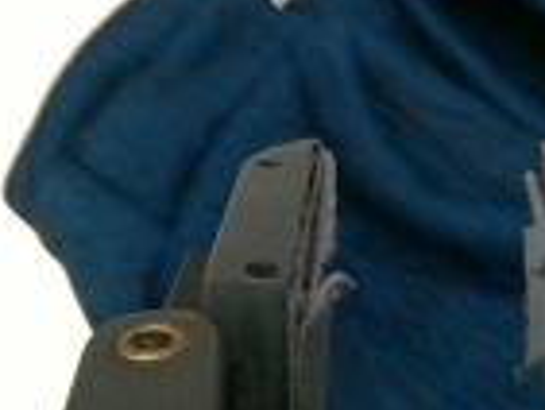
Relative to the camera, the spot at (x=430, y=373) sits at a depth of 16.9 cm.
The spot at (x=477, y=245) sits 17.3 cm from the camera.
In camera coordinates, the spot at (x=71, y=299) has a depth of 20.0 cm.
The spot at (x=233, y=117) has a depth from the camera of 19.2 cm.
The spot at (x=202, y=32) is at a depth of 20.0 cm.
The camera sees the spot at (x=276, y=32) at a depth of 19.8 cm.
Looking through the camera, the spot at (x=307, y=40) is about 19.6 cm away.
